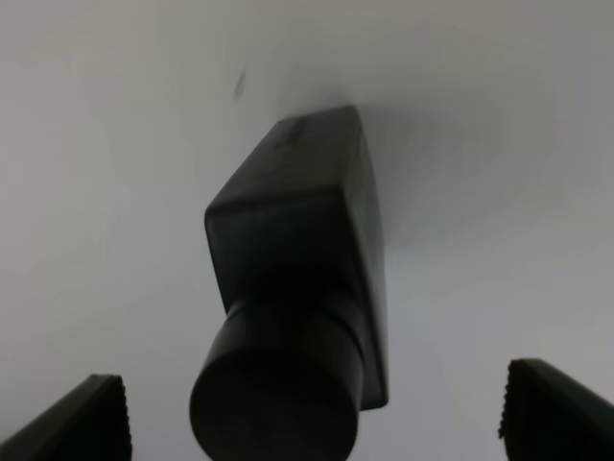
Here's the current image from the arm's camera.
How far away from the viewer does the black pump bottle at pixel (296, 279) sit?
About 127 mm.
Could you tell me how far to the left or right the black pump bottle at pixel (296, 279) is from the fingers?
6 mm left.
